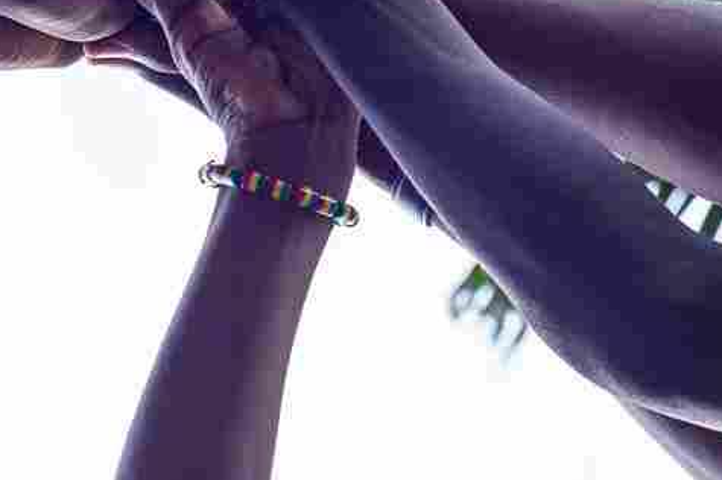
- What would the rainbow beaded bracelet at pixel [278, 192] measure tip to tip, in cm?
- 6.6 cm
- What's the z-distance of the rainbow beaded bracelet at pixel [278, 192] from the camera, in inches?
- 42.7 in
